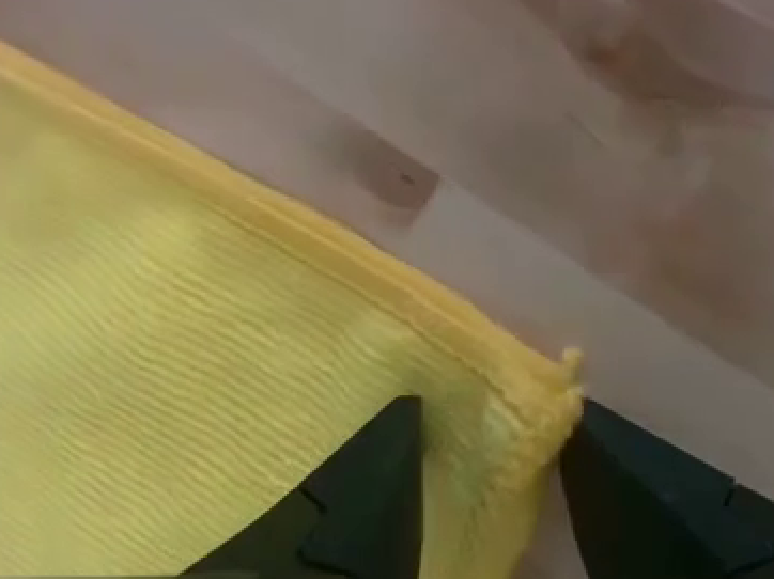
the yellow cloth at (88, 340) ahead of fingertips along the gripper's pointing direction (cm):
1.4
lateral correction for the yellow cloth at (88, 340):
left
